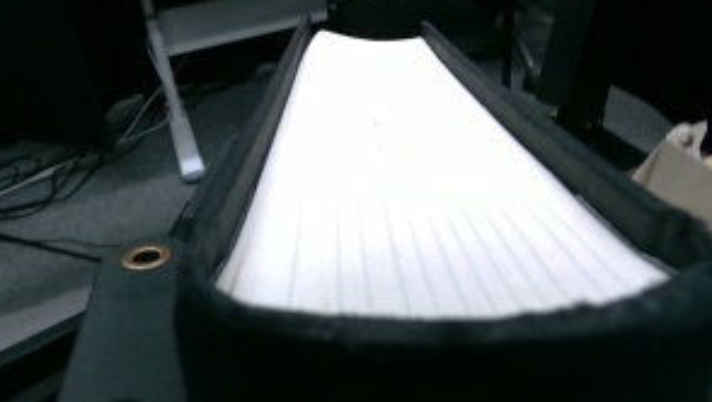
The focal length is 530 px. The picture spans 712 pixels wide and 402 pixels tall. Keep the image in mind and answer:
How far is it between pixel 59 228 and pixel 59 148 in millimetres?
419

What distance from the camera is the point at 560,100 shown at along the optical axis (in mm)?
1400

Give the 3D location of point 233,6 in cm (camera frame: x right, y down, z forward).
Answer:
(-40.4, -64.5, 170.4)

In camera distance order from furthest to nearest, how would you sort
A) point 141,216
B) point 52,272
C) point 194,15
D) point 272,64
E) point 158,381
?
point 272,64
point 194,15
point 141,216
point 52,272
point 158,381

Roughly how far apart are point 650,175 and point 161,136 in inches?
68.36

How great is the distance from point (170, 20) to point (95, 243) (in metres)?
0.744

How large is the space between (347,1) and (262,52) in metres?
0.697

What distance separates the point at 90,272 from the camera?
1.286 metres

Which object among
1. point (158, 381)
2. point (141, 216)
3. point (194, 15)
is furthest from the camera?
point (194, 15)

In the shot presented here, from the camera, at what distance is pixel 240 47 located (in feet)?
6.595

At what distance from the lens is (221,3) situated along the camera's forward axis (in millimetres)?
1682

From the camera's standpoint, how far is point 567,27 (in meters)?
1.295

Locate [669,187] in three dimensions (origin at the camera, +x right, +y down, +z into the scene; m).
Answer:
(0.131, -0.006, 0.221)

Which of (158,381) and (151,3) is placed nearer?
(158,381)

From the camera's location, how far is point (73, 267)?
1.301 metres

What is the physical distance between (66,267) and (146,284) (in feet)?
4.666

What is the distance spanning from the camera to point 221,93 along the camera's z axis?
2.002m

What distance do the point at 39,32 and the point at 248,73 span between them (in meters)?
0.876

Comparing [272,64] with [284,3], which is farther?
[272,64]

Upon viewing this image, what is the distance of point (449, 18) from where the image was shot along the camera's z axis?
136.1cm

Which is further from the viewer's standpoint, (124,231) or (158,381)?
(124,231)

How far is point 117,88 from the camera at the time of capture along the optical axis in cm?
182.4

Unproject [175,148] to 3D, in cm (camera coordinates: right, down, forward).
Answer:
(-58.4, -16.9, 168.2)
